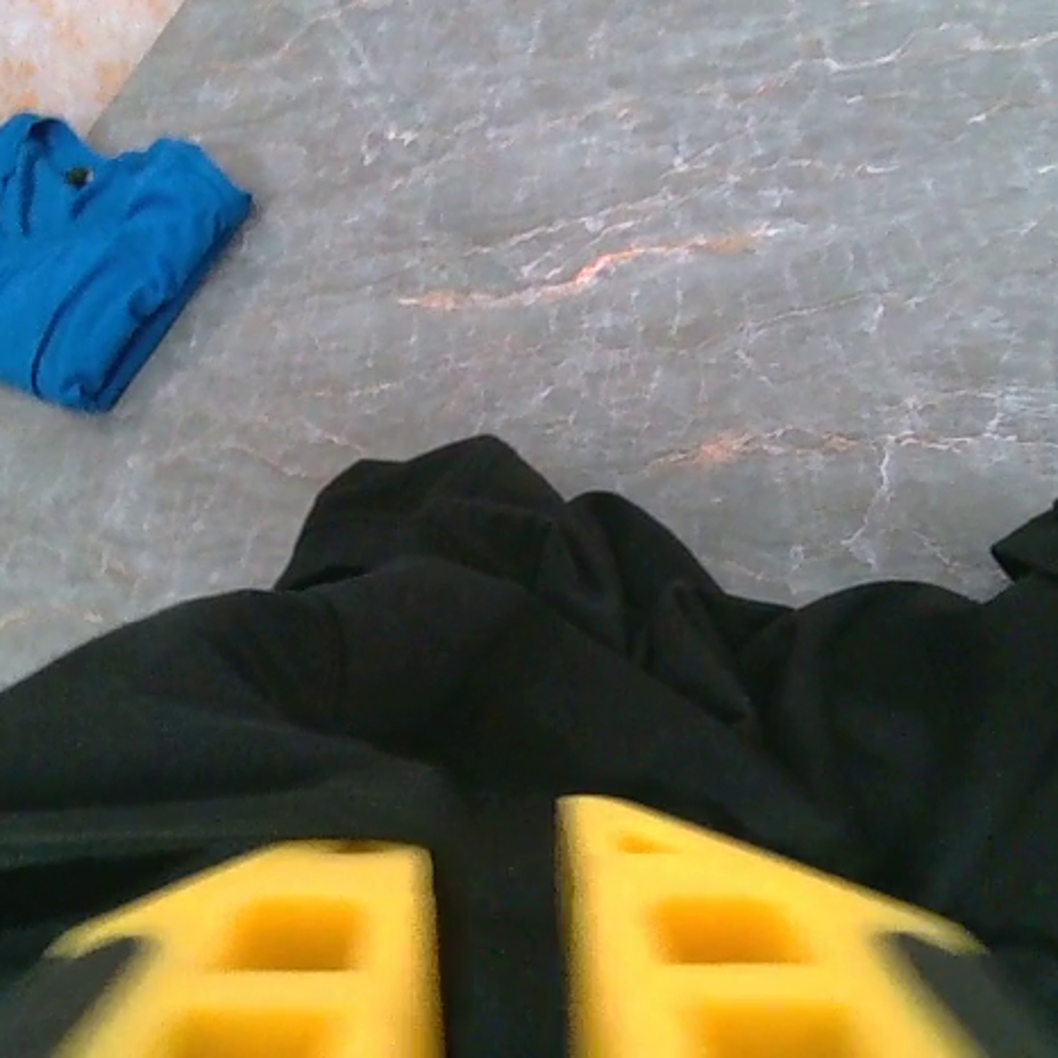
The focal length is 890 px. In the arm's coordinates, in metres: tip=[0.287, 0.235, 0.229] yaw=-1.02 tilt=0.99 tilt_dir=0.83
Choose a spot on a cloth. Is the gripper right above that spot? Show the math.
Cloth: pixel (804, 729)
Spot straight below the gripper: (785, 925)
Gap right in the picture ≈ 0.017 m
Gap up in the picture ≈ 0.047 m
Picture right, in the arm's axes = (cos(yaw), sin(yaw)) = (cos(-1.02), sin(-1.02)) = (0.523, -0.852)
Picture up, in the arm's axes = (-sin(yaw), cos(yaw)) = (0.852, 0.523)
Move = gap right × picture right + gap up × picture up = 0.017 × (0.523, -0.852) + 0.047 × (0.852, 0.523) = (0.049, 0.010) m
Target = tip + move = (0.287, 0.235) + (0.049, 0.010) = (0.336, 0.245) m
Distance to move = √(0.049² + 0.010²) = 0.050 m
Lined up (within 0.02 m)? 0.050 ≥ 0.02, so no
